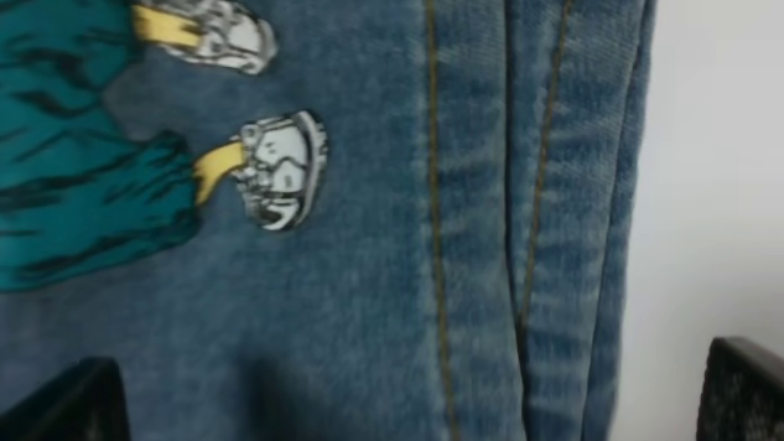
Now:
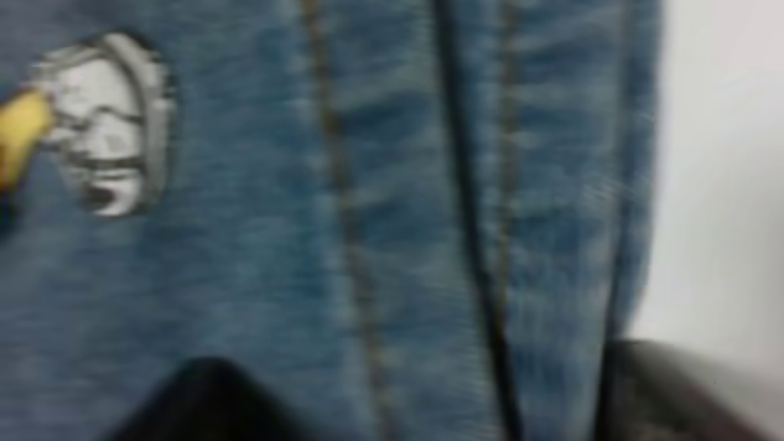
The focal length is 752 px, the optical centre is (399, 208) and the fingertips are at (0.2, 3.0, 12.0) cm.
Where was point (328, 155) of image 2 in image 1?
[431, 198]
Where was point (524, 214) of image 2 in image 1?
[545, 245]
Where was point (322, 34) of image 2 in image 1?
[439, 122]
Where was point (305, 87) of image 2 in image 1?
[423, 154]
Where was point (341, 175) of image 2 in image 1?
[438, 212]
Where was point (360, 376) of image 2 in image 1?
[432, 349]
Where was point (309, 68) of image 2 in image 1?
[427, 142]
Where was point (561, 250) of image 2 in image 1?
[569, 268]
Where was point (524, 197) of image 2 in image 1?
[547, 234]
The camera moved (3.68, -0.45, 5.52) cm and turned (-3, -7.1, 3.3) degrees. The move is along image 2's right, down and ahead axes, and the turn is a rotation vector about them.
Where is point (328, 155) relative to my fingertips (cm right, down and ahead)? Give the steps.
Match in image 1: (431, 198)
Lens distortion: small
Corrected for the turn = (431, 198) rotated by (3, 7.1, -3.3) degrees = (524, 154)
Parallax in x = 524 - 328 = 196 px
Pixels from centre = 524 - 399 = 125 px
Depth = (focal length * move right - pixels from centre * move ahead) / parallax = (752 * 3.68 - 125 * 5.52) / 196 = (2767.36 - 690) / 196 = 2077.36 / 196 = 10.6 cm
Right of the camera = (x - centre x) * depth / focal length = (328 - 399) * 10.6 / 752 = -1.0 cm
Down from the camera = (y - centre y) * depth / focal length = (155 - 208) * 10.6 / 752 = -0.7 cm
From the fingertips = (right, down, depth) - fingertips = (-1.0, -0.7, 10.6) - (0.2, 3.0, 12.0) = (-1.2, -3.7, -1.4) cm
If I closed now, would that point be between the fingertips? no
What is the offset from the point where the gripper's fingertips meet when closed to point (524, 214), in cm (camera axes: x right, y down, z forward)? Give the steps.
Match in image 1: (545, 245)
Lens distortion: small
Corrected for the turn = (545, 245) rotated by (3, 7.1, -3.3) degrees = (645, 195)
Parallax in x = 645 - 524 = 121 px
Pixels from centre = 645 - 399 = 246 px
Depth = (focal length * move right - pixels from centre * move ahead) / parallax = (752 * 3.68 - 246 * 5.52) / 121 = (2767.36 - 1357.92) / 121 = 1409.44 / 121 = 11.6 cm
Right of the camera = (x - centre x) * depth / focal length = (524 - 399) * 11.6 / 752 = 1.9 cm
Down from the camera = (y - centre y) * depth / focal length = (214 - 208) * 11.6 / 752 = 0.1 cm
From the fingertips = (right, down, depth) - fingertips = (1.9, 0.1, 11.6) - (0.2, 3.0, 12.0) = (1.7, -2.9, -0.4) cm
If I closed now, would that point be between the fingertips? no
